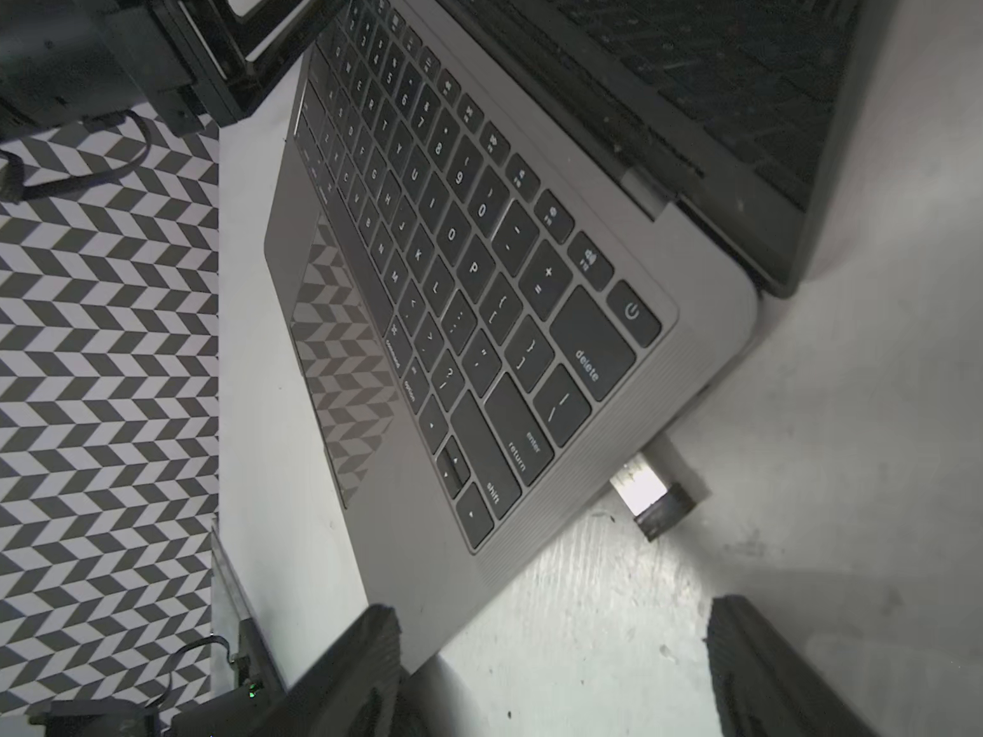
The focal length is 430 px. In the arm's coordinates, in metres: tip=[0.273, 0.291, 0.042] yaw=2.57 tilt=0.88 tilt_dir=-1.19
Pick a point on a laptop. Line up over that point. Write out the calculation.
Laptop: pixel (706, 317)
Going straight down, the gripper lands at: (596, 562)
Offset right in the picture ≈ 0.033 m
Offset up in the picture ≈ 0.060 m
Picture right, in the arm's axes = (cos(yaw), sin(yaw)) = (cos(2.57), sin(2.57)) = (-0.841, 0.541)
Picture up, in the arm's axes = (-sin(yaw), cos(yaw)) = (-0.541, -0.841)
Move = offset right × picture right + offset up × picture up = 0.033 × (-0.841, 0.541) + 0.060 × (-0.541, -0.841) = (-0.060, -0.033) m
Goal = tip + move = (0.273, 0.291) + (-0.060, -0.033) = (0.213, 0.258) m
Length of the move = √((-0.060)² + (-0.033)²) = 0.068 m
Lined up to begin with (within 0.02 m)? 0.068 ≥ 0.02, so no
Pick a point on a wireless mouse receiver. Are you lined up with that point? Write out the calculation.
Wireless mouse receiver: pixel (656, 492)
Going straight down, the gripper lands at: (596, 562)
Offset right in the picture ≈ 0.019 m
Offset up in the picture ≈ 0.022 m
Picture right, in the arm's axes = (cos(yaw), sin(yaw)) = (cos(2.57), sin(2.57)) = (-0.841, 0.541)
Picture up, in the arm's axes = (-sin(yaw), cos(yaw)) = (-0.541, -0.841)
Move = offset right × picture right + offset up × picture up = 0.019 × (-0.841, 0.541) + 0.022 × (-0.541, -0.841) = (-0.028, -0.008) m
Goal = tip + move = (0.273, 0.291) + (-0.028, -0.008) = (0.245, 0.283) m
Length of the move = √((-0.028)² + (-0.008)²) = 0.029 m
Lined up (within 0.02 m)? 0.029 ≥ 0.02, so no
